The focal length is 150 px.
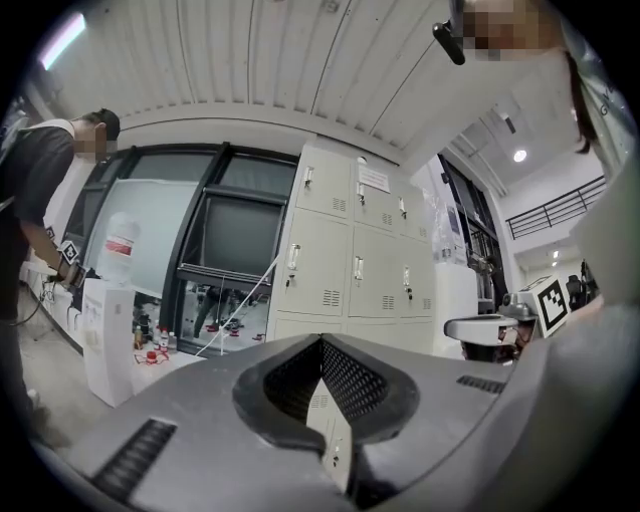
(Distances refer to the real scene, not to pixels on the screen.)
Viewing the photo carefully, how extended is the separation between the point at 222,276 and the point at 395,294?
1.28m

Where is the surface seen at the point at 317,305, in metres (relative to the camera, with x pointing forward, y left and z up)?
(0.596, 0.008, -0.202)

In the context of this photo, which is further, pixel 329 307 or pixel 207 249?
pixel 207 249

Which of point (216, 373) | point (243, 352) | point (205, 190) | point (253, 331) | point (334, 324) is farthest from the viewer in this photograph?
point (253, 331)

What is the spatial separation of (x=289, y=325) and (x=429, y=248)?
0.94 meters

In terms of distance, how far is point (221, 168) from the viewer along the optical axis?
1469mm

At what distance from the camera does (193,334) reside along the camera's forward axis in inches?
46.19

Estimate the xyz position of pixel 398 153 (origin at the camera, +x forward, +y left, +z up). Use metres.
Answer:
(1.632, -1.030, 1.358)

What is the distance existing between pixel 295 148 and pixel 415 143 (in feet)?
4.79

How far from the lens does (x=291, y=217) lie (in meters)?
0.66

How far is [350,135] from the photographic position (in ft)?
4.88

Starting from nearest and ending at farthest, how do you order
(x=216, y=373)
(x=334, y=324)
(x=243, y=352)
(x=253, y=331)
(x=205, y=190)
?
(x=216, y=373)
(x=243, y=352)
(x=334, y=324)
(x=205, y=190)
(x=253, y=331)

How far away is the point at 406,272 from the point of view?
755 millimetres

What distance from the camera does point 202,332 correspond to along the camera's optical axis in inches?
48.23

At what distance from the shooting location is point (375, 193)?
32.79 inches

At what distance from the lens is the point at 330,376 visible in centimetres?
9.1

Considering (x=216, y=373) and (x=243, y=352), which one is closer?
(x=216, y=373)

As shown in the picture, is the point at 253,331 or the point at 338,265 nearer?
the point at 338,265

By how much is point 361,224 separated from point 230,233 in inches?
49.54

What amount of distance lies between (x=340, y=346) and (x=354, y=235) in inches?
26.29

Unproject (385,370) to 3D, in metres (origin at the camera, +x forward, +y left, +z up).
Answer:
(0.056, -0.030, -0.053)

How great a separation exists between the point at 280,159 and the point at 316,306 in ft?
6.08

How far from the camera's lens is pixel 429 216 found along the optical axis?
963 millimetres
